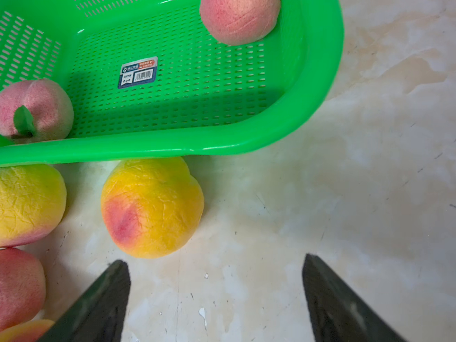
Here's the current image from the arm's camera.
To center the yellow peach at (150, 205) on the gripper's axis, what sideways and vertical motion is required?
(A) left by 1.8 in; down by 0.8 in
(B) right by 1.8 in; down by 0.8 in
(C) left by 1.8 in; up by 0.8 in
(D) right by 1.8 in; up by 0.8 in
A
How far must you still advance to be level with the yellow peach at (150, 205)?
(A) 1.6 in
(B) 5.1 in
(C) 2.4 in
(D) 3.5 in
C
